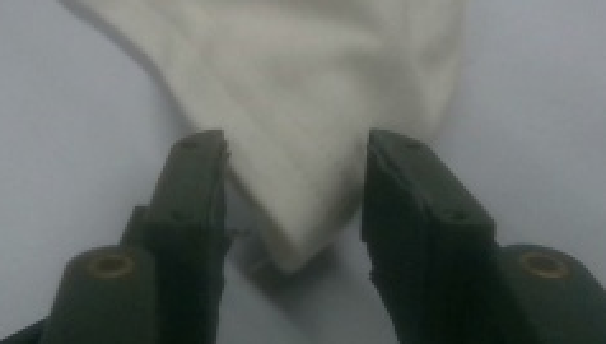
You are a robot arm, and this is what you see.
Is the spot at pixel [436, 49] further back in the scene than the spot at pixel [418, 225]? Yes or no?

Yes.

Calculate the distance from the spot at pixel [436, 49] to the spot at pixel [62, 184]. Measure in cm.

Approximately 8.9 cm.

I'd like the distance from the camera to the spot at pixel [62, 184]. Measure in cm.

Approximately 11.7 cm.

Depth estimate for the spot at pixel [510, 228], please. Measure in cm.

Approximately 12.8 cm.

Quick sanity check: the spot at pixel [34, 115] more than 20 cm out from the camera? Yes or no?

No.

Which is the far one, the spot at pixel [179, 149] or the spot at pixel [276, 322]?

The spot at pixel [276, 322].

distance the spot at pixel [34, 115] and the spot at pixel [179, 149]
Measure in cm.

Approximately 5.2 cm.

